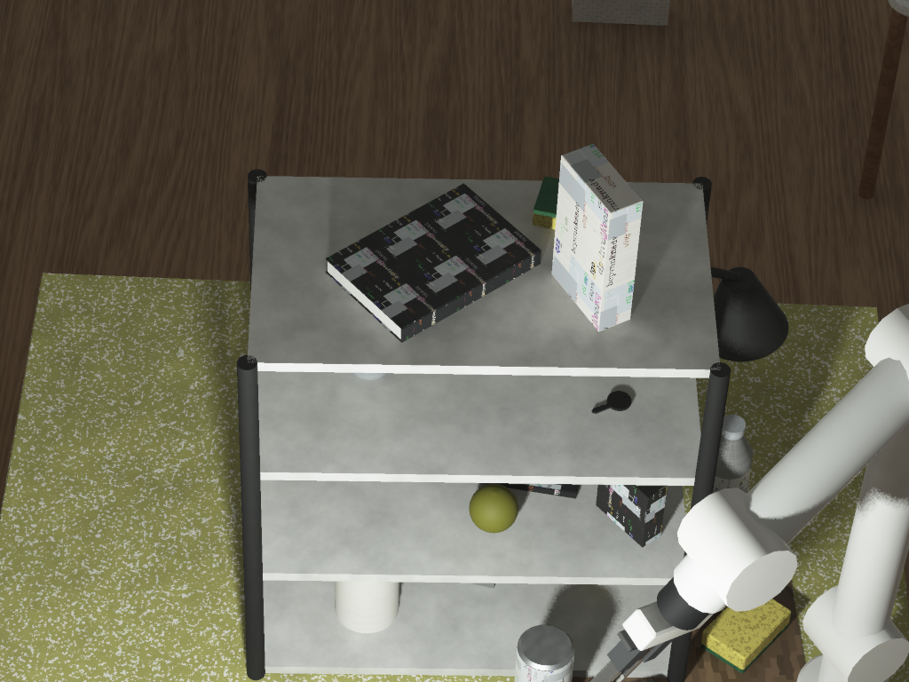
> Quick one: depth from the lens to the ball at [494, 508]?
approximately 3.32m
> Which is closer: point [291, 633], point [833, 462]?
point [833, 462]
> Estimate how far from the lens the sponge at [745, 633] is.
approximately 3.47m
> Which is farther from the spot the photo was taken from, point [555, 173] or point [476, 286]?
point [555, 173]
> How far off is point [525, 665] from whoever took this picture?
approximately 3.33m
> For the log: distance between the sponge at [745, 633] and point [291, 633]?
approximately 0.54m
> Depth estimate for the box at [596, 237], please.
approximately 3.02m
